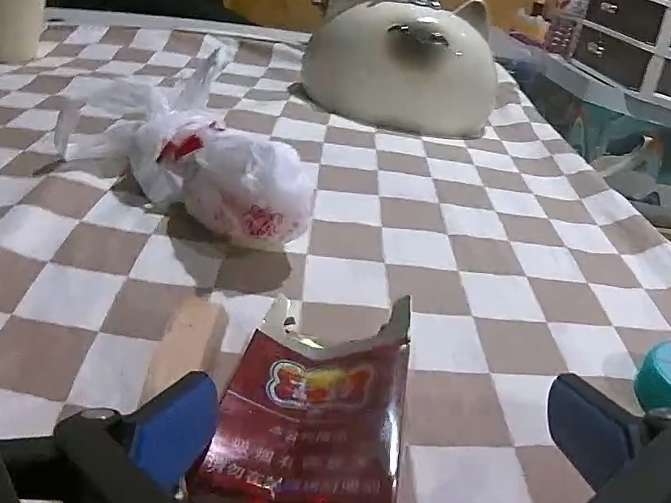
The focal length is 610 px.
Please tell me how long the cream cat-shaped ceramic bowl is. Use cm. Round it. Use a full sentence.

The overall length of the cream cat-shaped ceramic bowl works out to 17 centimeters.

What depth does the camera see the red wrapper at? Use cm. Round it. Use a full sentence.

The photo places the red wrapper at a depth of 14 centimeters.

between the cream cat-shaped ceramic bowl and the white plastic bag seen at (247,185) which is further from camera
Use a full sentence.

Looking at the cream cat-shaped ceramic bowl and the white plastic bag seen at (247,185), the one further back is the cream cat-shaped ceramic bowl.

